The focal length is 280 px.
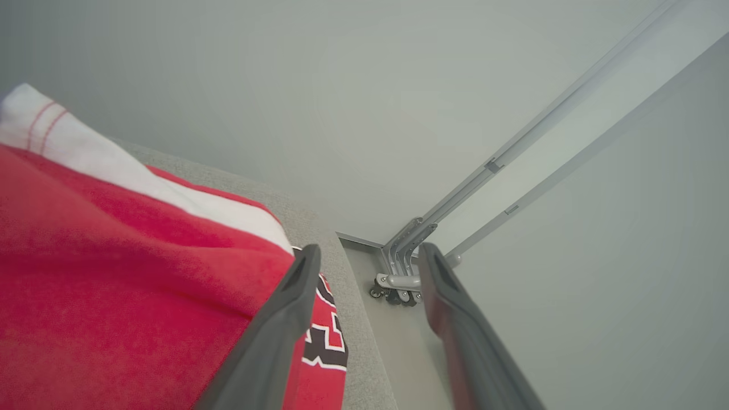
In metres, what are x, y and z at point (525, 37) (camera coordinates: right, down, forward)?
(0.285, -0.337, 0.482)

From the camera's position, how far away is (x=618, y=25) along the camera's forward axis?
48.9cm

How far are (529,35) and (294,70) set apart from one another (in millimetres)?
412

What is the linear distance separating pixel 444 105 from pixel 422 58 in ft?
0.354

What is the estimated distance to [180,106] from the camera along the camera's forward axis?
1.479 ft

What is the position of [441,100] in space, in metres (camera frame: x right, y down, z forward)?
(0.151, -0.250, 0.544)

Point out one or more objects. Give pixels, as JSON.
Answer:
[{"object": "folded garment", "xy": [114, 273]}]

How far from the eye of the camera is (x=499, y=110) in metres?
0.584

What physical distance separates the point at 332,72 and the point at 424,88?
172 mm

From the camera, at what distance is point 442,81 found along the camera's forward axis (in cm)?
51.6

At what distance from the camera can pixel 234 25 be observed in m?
0.385

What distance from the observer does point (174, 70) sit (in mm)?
413

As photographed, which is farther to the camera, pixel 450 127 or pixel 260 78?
pixel 450 127

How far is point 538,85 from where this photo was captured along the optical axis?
55.5 centimetres

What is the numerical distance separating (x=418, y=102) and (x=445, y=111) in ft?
0.208

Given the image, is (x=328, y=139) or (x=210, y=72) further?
(x=328, y=139)

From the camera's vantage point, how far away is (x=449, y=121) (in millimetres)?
585
